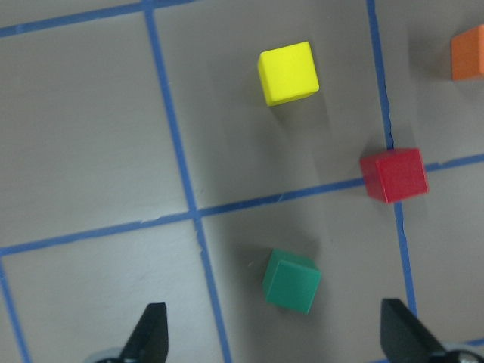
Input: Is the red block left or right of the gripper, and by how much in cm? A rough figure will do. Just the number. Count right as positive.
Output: 14
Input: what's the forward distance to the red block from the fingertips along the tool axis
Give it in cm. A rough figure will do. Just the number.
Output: 21
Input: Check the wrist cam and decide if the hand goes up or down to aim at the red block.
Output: up
